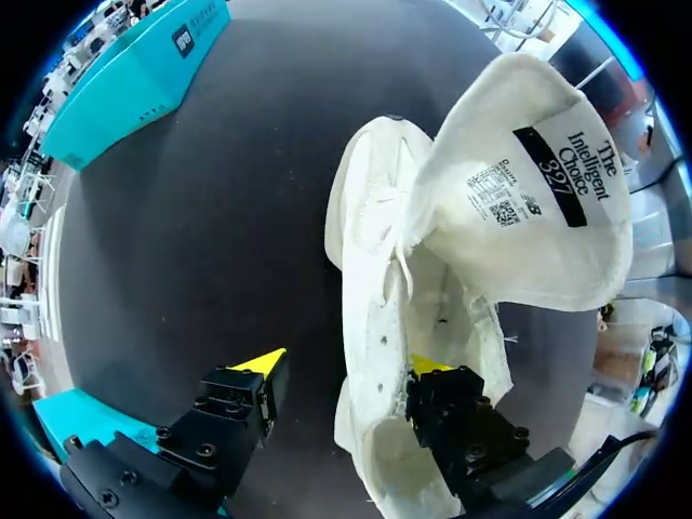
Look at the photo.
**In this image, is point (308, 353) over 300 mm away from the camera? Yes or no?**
No

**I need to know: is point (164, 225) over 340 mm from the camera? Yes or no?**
No

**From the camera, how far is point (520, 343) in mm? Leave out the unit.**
187

